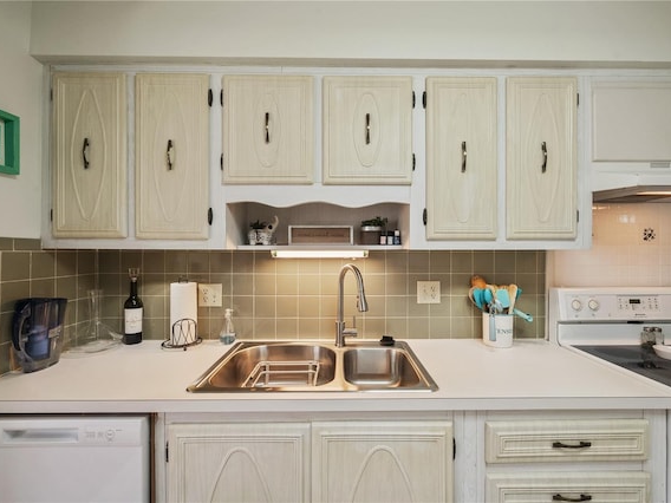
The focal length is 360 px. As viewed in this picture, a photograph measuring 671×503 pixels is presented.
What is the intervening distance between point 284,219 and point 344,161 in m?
0.48

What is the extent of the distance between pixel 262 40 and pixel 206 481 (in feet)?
5.26

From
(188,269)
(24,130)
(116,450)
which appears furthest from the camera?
(188,269)

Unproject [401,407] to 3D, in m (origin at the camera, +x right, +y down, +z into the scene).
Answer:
(0.21, 0.49, 1.14)

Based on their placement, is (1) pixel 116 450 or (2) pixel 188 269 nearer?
(1) pixel 116 450

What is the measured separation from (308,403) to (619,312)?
1.52m

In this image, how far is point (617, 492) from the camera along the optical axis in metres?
1.14

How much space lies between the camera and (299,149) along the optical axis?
148 cm

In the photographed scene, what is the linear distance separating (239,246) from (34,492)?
103cm

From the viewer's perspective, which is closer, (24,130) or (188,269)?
(24,130)

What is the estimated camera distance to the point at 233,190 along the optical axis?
150 centimetres

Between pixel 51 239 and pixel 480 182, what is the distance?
1770 millimetres

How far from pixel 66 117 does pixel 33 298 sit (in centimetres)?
73

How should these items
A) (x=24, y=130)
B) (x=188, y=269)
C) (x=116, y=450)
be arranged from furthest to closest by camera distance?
(x=188, y=269) > (x=24, y=130) > (x=116, y=450)

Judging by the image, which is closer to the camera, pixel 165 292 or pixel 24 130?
pixel 24 130

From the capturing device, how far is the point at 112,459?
1.13 m

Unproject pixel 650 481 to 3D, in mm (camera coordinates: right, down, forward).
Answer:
(1010, 737, 1139)

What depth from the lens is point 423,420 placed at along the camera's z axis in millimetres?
1157

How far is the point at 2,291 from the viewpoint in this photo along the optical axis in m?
1.33

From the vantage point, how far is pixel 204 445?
116 centimetres

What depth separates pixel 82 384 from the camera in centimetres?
126

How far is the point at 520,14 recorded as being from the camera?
4.77 ft

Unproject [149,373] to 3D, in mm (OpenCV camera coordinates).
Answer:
(-687, 452, 1357)
